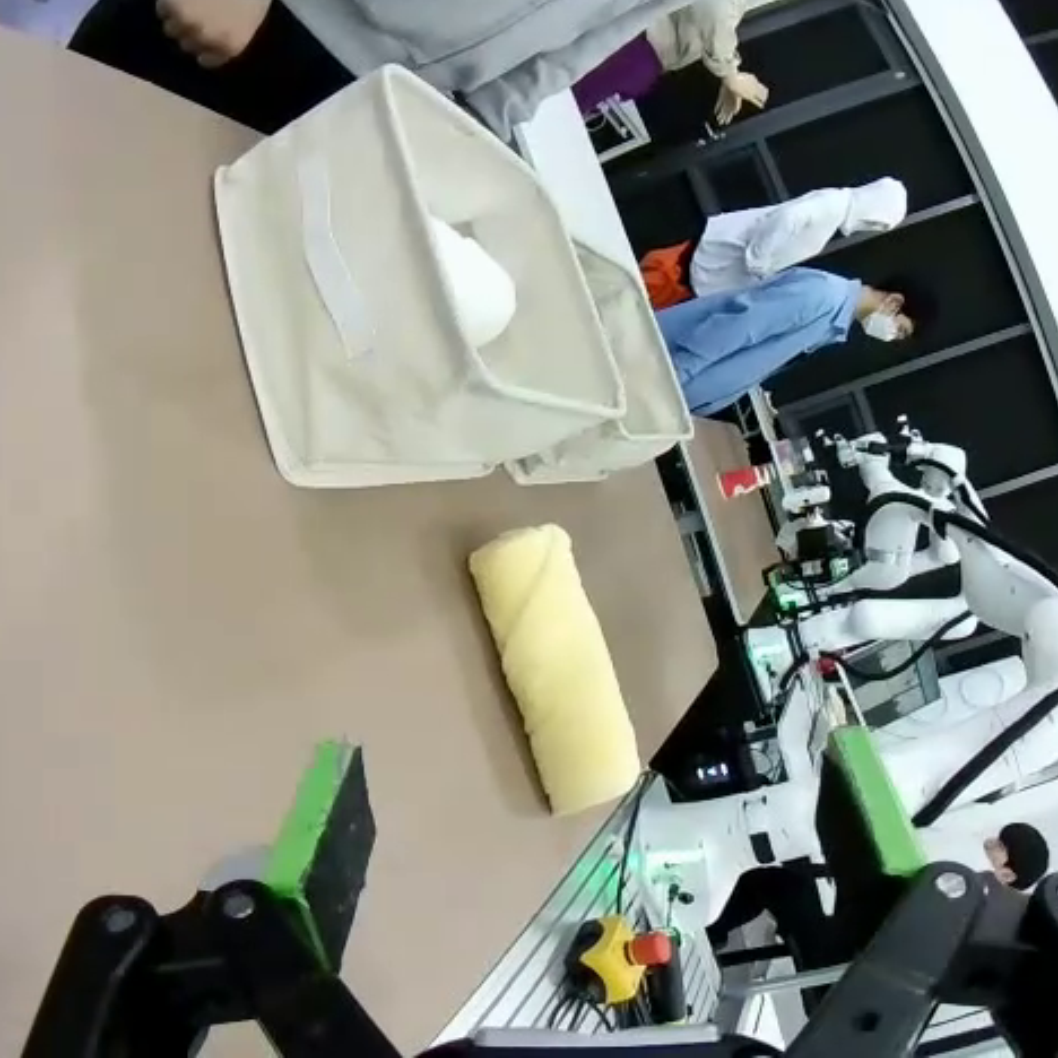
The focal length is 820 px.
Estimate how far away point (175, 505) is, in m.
0.361
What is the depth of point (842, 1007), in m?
0.073
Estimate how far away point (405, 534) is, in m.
0.549
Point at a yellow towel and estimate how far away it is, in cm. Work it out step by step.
Position in the image: (557, 699)
Opposite edges: (512, 533), (602, 803)
Apparent size = sqrt((602 - 512)^2 + (803 - 533)^2) = 285 px
Actual size: about 21.0 cm
Depth = focal length * actual size / apparent size = 820 * 21.0 / 285 = 60.4 cm
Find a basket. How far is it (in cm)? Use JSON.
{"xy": [394, 313], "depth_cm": 41.6}
